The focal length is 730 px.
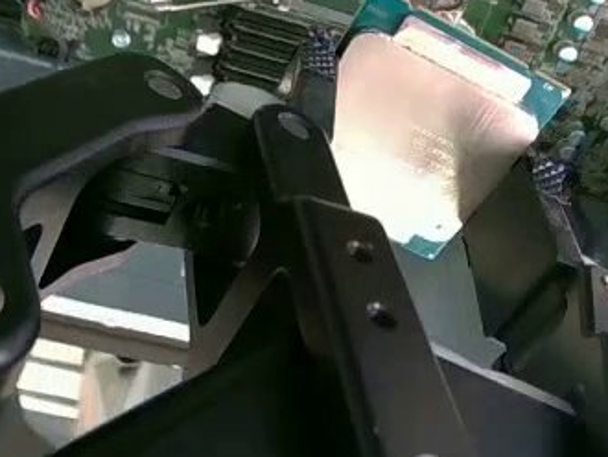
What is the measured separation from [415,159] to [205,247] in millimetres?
57

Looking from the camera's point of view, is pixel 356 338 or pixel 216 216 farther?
pixel 216 216

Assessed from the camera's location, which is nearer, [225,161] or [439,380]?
[439,380]

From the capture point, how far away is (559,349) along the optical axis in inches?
4.27

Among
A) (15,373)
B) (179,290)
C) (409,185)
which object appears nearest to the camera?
(15,373)

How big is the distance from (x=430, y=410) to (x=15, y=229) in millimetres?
43

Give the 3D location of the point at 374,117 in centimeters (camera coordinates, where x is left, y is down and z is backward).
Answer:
(-1.4, -2.2, -14.4)

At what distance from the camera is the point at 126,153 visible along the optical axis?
96 millimetres

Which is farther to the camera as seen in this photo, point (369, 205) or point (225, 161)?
point (369, 205)

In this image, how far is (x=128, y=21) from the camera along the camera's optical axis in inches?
12.77

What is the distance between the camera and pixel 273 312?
0.294ft

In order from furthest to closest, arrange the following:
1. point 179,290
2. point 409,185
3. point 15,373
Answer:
1. point 179,290
2. point 409,185
3. point 15,373

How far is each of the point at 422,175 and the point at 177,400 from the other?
0.095 metres

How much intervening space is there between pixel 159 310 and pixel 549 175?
13.0cm

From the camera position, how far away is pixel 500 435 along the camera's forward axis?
3.19 inches

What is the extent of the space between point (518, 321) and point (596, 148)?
0.245 m

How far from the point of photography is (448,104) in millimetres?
140

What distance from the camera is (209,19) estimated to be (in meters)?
0.306

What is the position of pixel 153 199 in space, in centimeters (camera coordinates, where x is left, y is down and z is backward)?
(2.1, -0.4, -10.4)

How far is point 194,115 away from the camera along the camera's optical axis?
0.104 m

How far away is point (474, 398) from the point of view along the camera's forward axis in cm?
8.4

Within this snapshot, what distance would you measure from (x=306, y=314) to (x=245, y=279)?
0.019 meters

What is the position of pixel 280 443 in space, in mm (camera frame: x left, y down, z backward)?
(2, 20, -69)
